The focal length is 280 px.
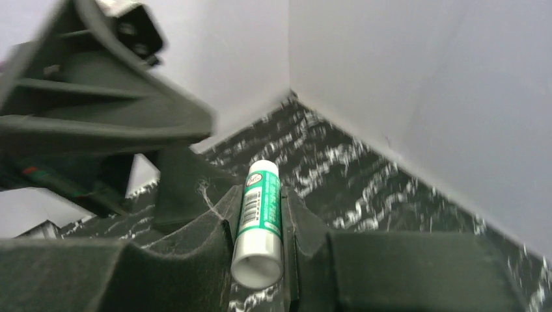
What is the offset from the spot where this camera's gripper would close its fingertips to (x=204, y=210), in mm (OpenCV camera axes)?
(-40, 16, 37)

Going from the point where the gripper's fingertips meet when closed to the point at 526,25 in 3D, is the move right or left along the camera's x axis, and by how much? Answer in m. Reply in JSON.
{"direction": "right", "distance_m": 0.387}

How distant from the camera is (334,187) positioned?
2.207 ft

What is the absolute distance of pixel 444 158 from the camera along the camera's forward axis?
63.2 cm

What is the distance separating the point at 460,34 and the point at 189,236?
0.595 meters

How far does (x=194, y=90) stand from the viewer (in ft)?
2.266

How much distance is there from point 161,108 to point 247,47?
66.8 centimetres

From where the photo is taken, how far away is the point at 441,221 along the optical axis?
0.605 meters

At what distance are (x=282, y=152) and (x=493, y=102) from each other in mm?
458

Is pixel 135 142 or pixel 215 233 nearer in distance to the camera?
pixel 215 233

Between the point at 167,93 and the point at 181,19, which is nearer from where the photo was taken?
the point at 167,93

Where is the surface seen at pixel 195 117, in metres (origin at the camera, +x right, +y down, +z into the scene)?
(-0.032, -0.017, 0.113)

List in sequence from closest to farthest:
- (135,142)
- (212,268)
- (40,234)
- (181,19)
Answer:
1. (212,268)
2. (135,142)
3. (181,19)
4. (40,234)

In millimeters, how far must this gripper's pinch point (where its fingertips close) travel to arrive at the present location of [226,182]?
52

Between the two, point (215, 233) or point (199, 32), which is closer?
point (215, 233)

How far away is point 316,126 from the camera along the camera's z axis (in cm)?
81.6

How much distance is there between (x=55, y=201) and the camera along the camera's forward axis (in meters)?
0.619

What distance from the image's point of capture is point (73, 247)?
33mm

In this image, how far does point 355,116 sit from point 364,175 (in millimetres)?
177

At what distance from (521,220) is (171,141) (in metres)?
0.710

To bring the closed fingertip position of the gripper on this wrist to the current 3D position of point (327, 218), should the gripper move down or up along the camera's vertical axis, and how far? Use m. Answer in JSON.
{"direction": "down", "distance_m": 0.112}

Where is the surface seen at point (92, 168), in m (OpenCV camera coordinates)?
(-0.099, 0.005, 0.151)

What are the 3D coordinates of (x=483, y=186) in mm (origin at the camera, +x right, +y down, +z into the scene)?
(438, 58, 590)

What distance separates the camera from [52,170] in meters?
0.129

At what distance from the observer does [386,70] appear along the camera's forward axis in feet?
2.094

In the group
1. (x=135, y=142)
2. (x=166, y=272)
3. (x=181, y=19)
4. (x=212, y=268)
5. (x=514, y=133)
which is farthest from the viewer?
(x=181, y=19)

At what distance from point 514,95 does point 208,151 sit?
0.661 m
